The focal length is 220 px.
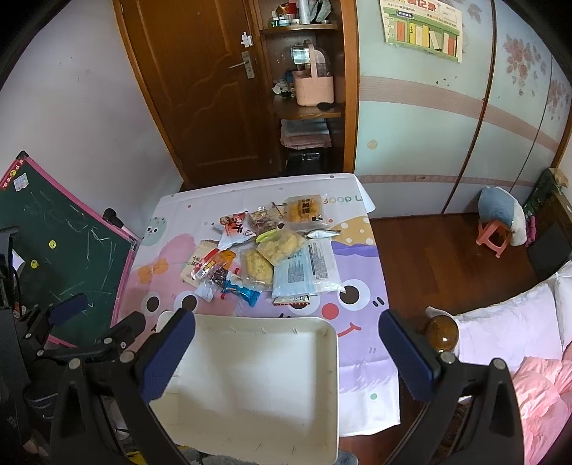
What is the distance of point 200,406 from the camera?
31.3cm

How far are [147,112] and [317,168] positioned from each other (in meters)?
1.30

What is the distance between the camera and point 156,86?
100.7cm

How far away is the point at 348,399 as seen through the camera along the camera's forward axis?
0.30 m

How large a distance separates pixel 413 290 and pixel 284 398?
1.02m

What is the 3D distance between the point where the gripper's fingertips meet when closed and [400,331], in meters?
0.07

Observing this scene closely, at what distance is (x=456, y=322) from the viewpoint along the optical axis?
41.6cm

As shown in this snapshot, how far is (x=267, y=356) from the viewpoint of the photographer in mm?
364

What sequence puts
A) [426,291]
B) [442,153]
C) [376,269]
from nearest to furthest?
[376,269], [442,153], [426,291]

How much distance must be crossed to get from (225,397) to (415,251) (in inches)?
50.24

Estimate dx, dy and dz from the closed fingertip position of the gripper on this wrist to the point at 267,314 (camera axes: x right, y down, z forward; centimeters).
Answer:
(-3.9, 9.6, 28.5)

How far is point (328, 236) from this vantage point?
18.25 inches

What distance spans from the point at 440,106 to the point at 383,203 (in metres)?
0.69

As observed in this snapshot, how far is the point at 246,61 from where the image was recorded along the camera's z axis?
0.94 meters

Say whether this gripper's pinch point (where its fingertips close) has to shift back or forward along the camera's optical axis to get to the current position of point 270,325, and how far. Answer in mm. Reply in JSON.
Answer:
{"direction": "forward", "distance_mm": 220}

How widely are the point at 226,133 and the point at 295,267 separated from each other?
1377 mm

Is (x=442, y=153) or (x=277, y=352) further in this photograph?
(x=442, y=153)

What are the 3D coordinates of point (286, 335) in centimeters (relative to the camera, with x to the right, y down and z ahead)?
(0.0, 16.4, 38.1)

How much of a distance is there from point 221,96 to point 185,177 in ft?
2.73

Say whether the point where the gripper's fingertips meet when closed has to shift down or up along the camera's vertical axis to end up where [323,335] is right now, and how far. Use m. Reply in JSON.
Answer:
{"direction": "down", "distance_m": 0.122}

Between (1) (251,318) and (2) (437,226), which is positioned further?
(2) (437,226)

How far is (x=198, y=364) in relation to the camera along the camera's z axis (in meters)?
0.36

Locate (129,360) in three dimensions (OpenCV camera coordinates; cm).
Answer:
(-6.3, 4.6, 6.2)

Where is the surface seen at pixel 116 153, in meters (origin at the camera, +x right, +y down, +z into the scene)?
(-0.999, -0.545, 0.902)

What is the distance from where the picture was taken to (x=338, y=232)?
1.533 ft

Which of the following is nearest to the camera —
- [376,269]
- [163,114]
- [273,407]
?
[273,407]

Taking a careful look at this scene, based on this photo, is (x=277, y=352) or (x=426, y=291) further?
(x=426, y=291)
